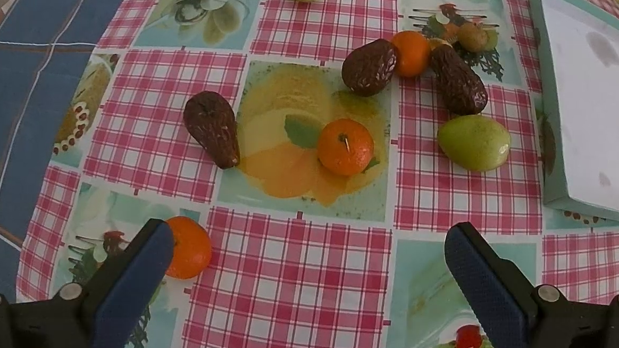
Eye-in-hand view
A gripper sweeps horizontally across the image from the left edge to the right edge. Which does it pass first, the orange at [346, 146] or the green fruit at [474, 141]?
The orange
After turning the printed photo 180 degrees, which side of the orange at [346, 146] is the green fruit at [474, 141] on, right or left?
Left
